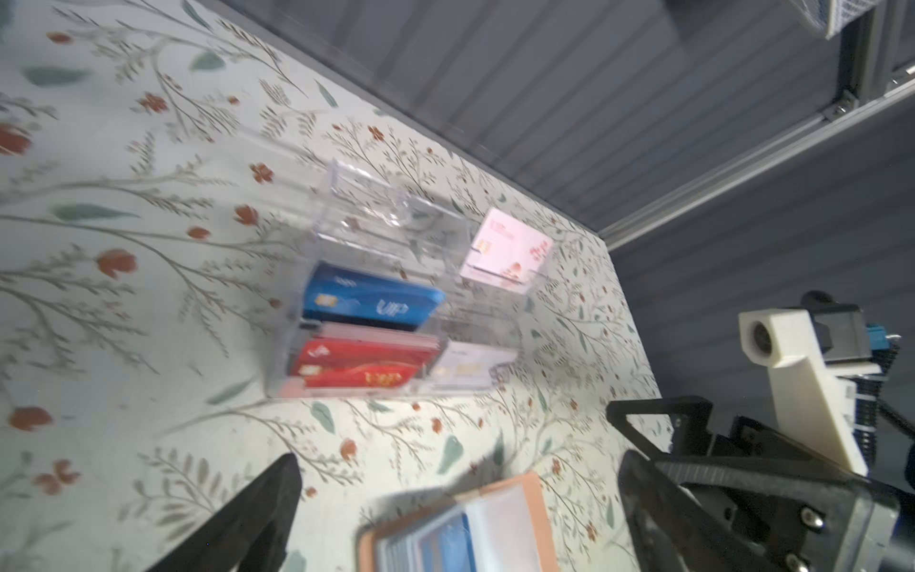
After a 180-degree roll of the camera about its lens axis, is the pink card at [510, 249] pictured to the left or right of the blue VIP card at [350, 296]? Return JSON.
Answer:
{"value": "left"}
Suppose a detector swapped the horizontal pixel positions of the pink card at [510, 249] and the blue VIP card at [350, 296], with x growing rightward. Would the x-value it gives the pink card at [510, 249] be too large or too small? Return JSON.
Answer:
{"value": "too small"}
